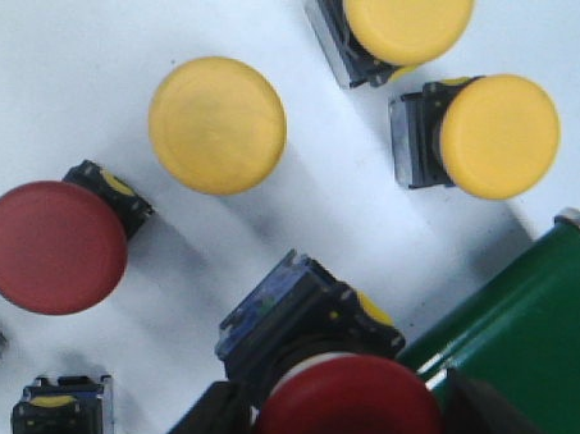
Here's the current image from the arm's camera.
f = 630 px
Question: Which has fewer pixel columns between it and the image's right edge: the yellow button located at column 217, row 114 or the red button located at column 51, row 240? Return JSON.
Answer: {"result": "the yellow button"}

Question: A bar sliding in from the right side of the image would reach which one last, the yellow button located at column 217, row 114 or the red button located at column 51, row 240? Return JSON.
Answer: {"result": "the red button"}

